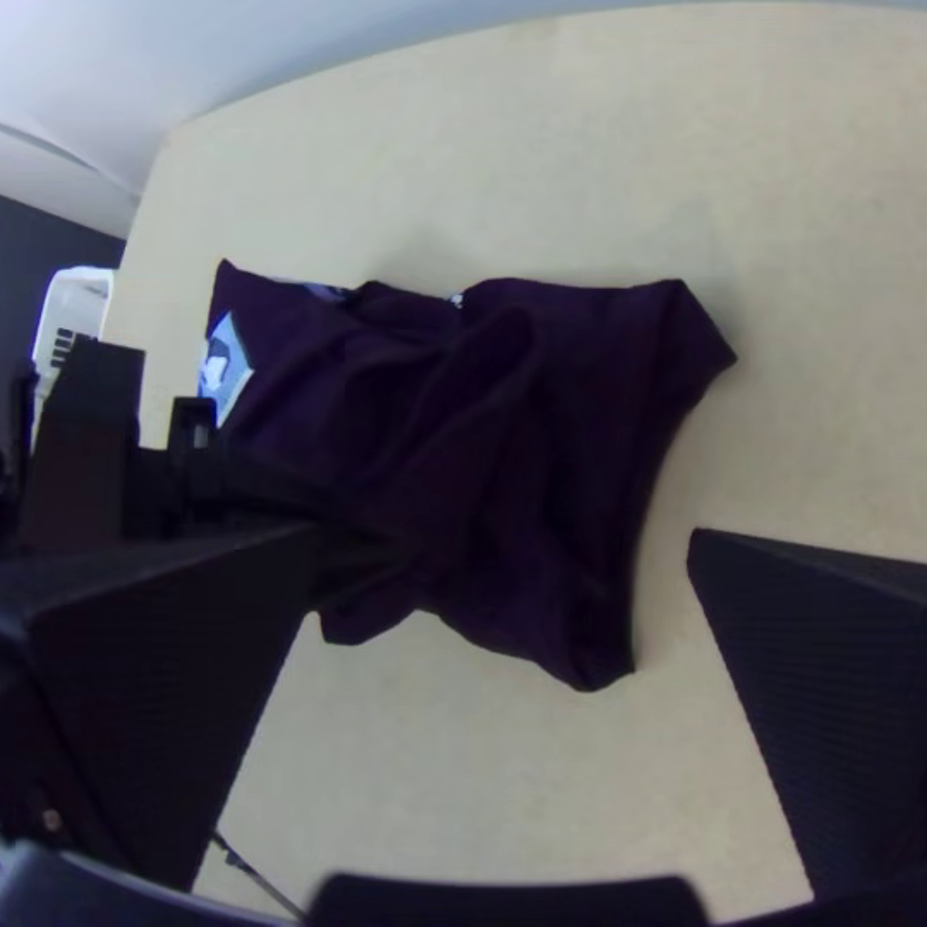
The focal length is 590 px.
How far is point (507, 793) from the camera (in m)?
0.29
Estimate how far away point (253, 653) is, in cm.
7.8
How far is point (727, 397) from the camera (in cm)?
27.2
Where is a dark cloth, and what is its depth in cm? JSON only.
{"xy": [546, 381], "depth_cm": 28.3}
